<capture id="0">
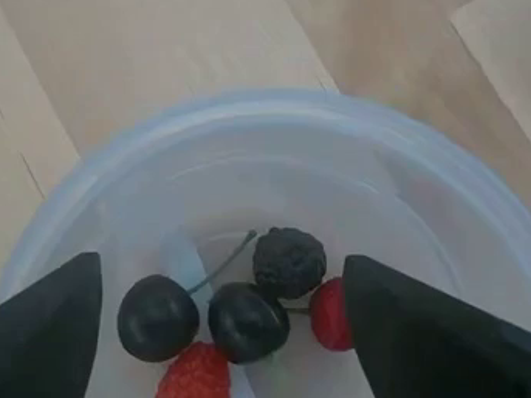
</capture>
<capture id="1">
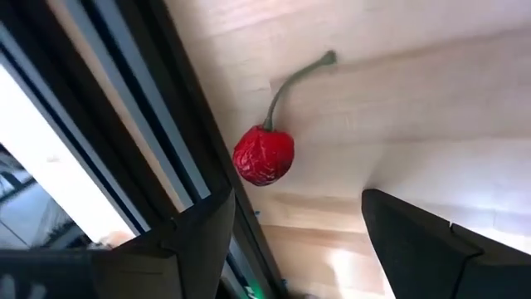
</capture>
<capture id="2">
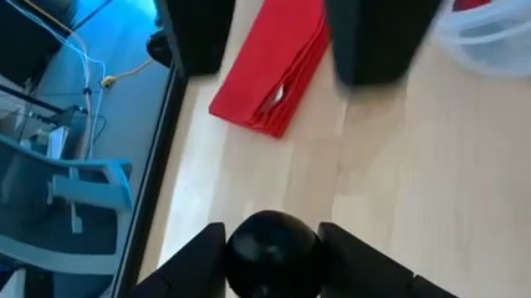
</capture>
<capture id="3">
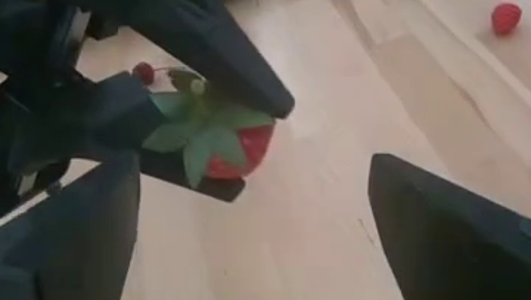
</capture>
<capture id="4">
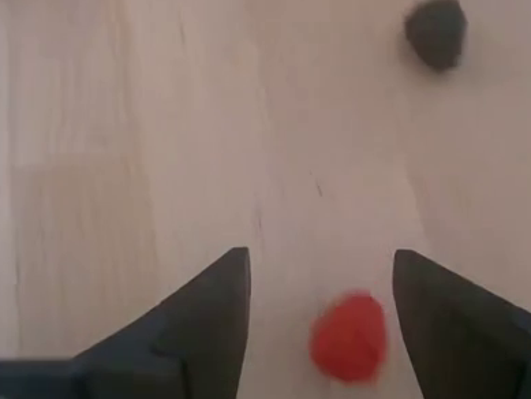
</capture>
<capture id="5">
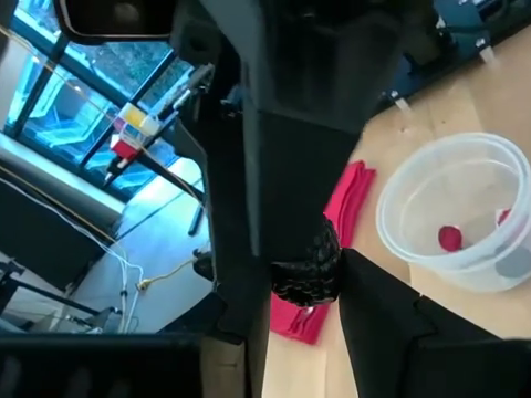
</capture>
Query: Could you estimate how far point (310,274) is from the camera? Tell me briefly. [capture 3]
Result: The depth of point (310,274) is 0.336 m.
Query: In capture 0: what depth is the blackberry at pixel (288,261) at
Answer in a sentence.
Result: The distance from the camera to the blackberry at pixel (288,261) is 0.154 m.
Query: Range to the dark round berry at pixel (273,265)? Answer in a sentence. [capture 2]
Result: The z-distance from the camera to the dark round berry at pixel (273,265) is 0.087 m.
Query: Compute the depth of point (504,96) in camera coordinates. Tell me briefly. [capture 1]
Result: Along the camera's viewing axis, point (504,96) is 0.074 m out.
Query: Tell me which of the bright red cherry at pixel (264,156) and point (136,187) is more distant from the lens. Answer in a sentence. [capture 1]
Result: In terms of distance to the camera, between the bright red cherry at pixel (264,156) and point (136,187) the larger belongs to point (136,187).
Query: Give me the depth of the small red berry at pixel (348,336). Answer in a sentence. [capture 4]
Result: Relative to the camera, the small red berry at pixel (348,336) sits at a depth of 0.131 m.
